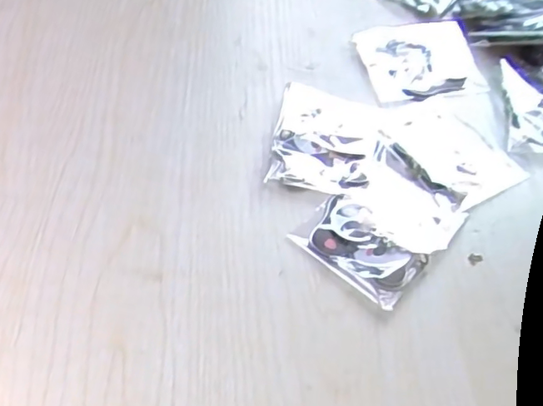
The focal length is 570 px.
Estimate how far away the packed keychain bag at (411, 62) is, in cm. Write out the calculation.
Edges: (352, 36), (488, 90)
Real size ≈ 8.8 cm
Apparent size = √((488 - 352)² + (90 - 36)²) = 146 px
Distance from the camera = focal length × real size / apparent size = 570 × 8.8 / 146 = 34.4 cm
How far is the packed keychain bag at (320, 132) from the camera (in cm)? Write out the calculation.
Edges: (330, 94), (310, 190)
Real size ≈ 5.1 cm
Apparent size = √((330 - 310)² + (190 - 94)²) = 98 px
Distance from the camera = focal length × real size / apparent size = 570 × 5.1 / 98 = 29.7 cm
